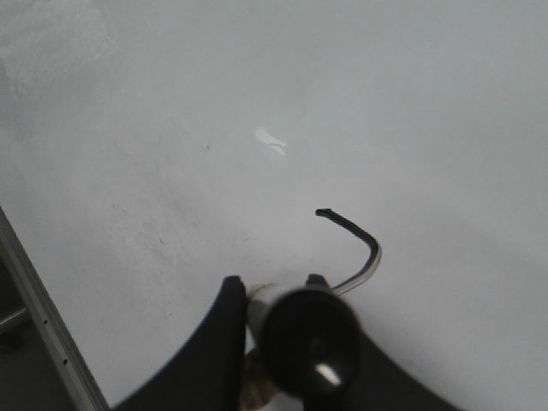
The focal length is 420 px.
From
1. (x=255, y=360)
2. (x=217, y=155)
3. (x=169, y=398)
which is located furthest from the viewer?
(x=217, y=155)

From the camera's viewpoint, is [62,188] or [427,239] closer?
[427,239]

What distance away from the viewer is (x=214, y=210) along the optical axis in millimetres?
224

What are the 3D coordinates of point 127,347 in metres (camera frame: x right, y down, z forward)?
(-0.076, 0.076, 0.213)

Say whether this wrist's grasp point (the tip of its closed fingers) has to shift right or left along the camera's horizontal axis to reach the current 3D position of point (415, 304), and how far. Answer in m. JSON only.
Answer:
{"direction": "right", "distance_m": 0.058}

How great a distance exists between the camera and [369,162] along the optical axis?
20.6cm

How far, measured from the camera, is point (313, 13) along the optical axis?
0.25 m

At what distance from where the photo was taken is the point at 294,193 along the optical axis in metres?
0.21

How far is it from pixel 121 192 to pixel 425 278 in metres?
0.17

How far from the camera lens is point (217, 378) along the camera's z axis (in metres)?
0.07

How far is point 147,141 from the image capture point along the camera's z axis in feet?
0.84

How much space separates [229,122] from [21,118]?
6.46 inches

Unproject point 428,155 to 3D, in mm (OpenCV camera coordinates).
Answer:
(71, -19, 197)

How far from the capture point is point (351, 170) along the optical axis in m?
0.21

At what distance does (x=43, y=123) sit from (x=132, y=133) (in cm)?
7.8

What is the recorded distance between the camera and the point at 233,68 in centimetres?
24.8

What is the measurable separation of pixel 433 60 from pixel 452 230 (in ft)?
0.28

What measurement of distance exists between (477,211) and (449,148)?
0.03 meters

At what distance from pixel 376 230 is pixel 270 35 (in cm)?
13.3

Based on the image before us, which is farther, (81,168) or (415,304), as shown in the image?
(81,168)

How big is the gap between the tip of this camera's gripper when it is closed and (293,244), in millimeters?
87

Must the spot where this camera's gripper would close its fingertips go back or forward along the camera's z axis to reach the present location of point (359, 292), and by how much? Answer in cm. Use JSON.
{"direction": "forward", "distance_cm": 7.1}

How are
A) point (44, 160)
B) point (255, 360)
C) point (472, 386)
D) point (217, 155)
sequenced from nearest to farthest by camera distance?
point (255, 360) < point (472, 386) < point (217, 155) < point (44, 160)

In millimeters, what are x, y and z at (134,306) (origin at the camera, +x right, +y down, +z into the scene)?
(-75, 57, 221)

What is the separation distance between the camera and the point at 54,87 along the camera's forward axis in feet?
0.99

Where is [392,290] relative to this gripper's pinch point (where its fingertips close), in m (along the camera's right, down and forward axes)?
(0.050, 0.009, 0.067)
